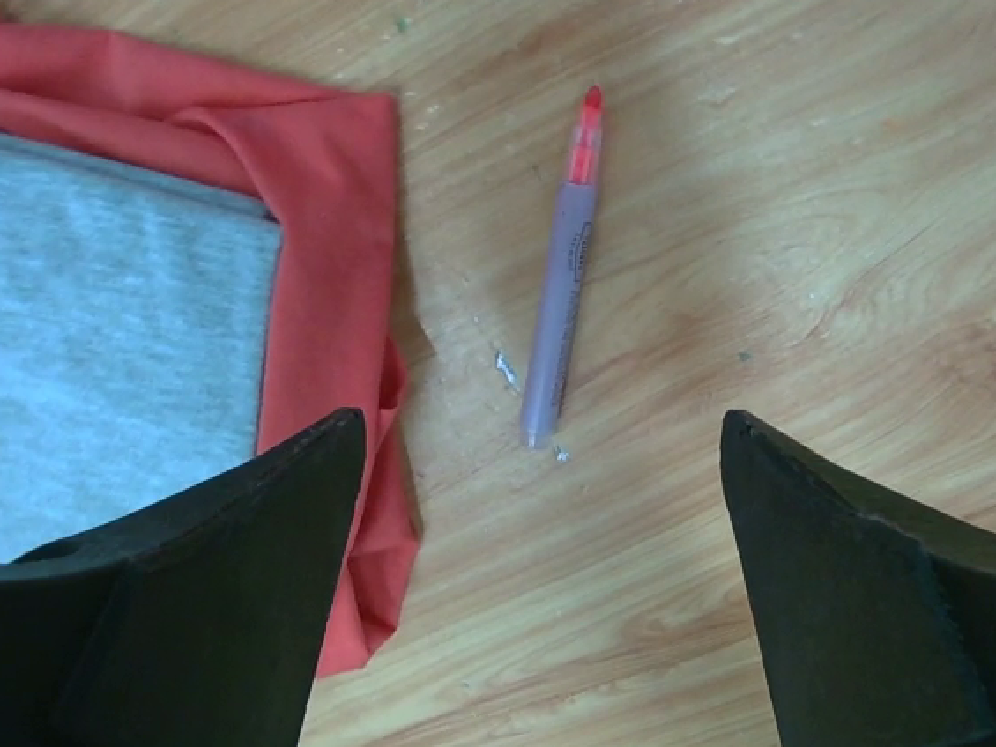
1. Looking at the image, does the cloth seen at (307, 147) sit to the right of the end effector? (yes/no)
no
2. Am I, at my fingertips, closer than 14 centimeters to the pen seen at (545, 379)? (yes/no)
yes
3. Advance the TCP 3.2 centimeters along its approach direction: would it remain short of the cloth seen at (307, 147)? (yes/no)
yes
